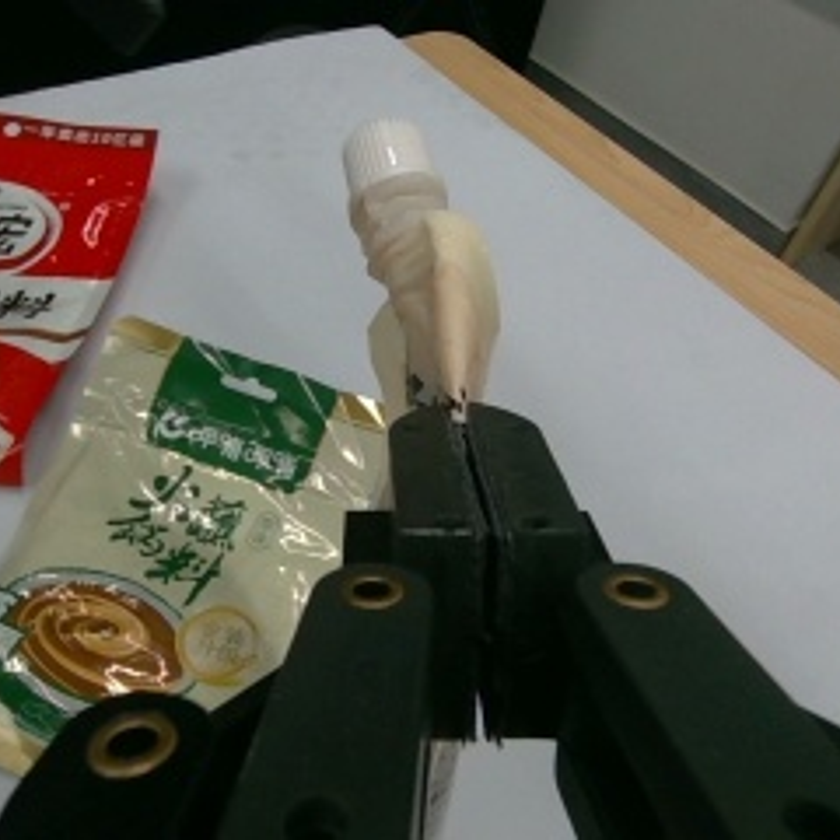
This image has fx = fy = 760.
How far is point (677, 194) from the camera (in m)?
0.523
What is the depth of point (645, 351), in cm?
39.0
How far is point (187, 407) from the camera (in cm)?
31.7
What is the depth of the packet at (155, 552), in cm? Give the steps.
True size ~ 17.1 cm
Endpoints: (7, 767), (282, 370)
Size in pixels = sqrt((282 - 7)**2 + (767 - 370)**2) = 483 px
Distance from the camera = focal length * true size / size in pixels = 760 * 17.1 / 483 = 26.9 cm
